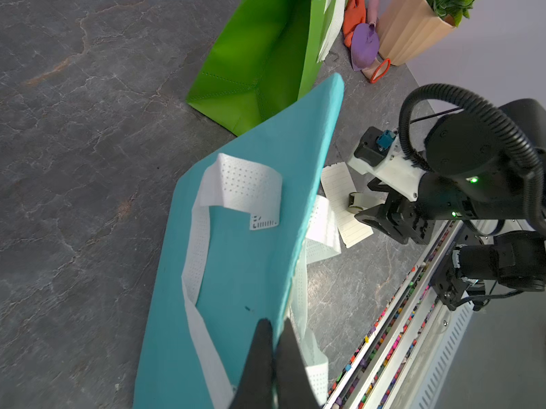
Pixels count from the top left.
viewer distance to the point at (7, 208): 8.9 inches
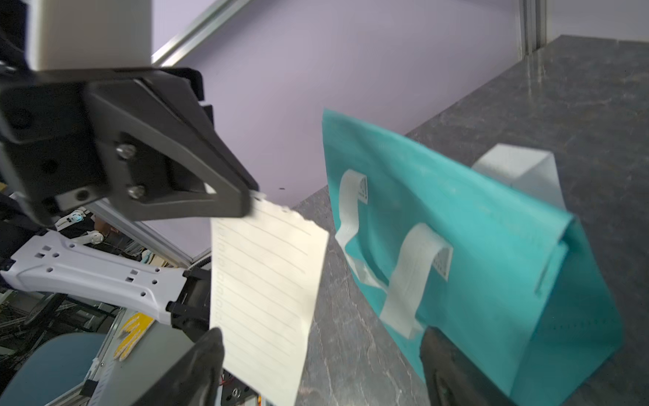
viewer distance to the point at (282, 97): 20.7 inches
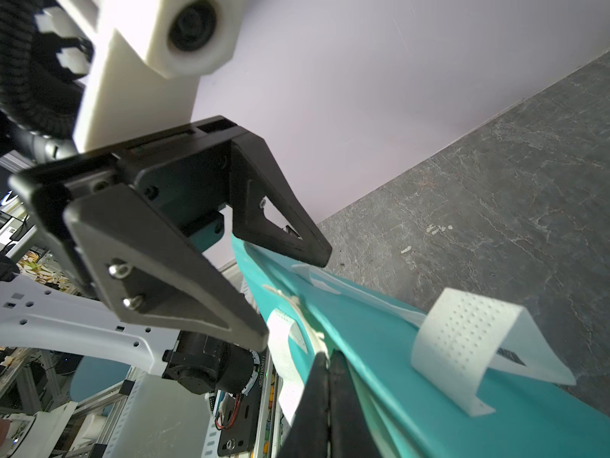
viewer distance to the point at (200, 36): 3.4 inches
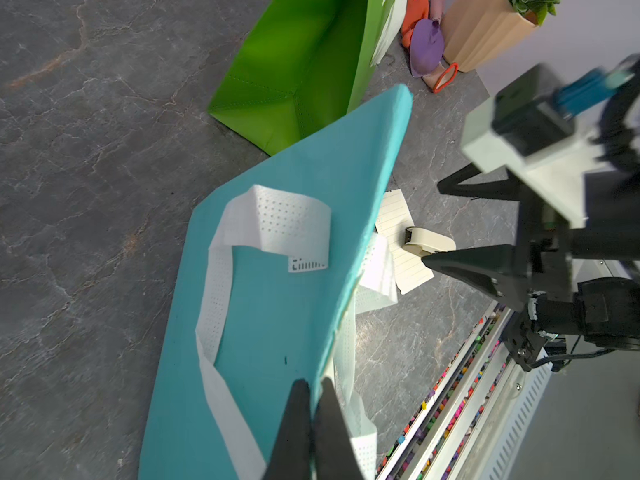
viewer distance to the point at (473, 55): 20.1 inches
